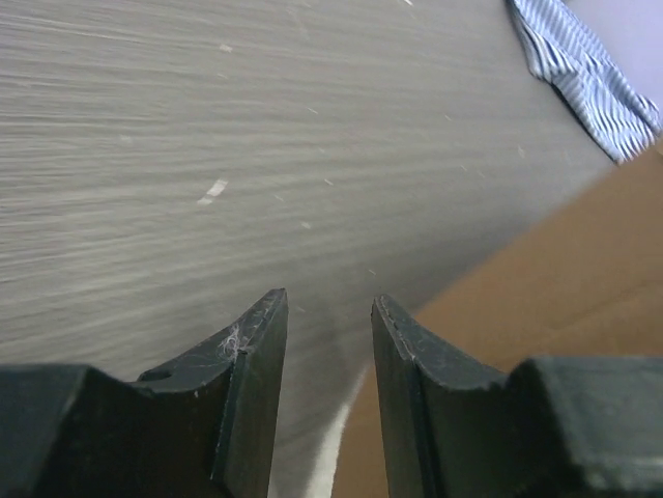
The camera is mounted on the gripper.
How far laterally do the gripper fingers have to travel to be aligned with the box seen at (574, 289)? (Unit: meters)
right: 0.087 meters
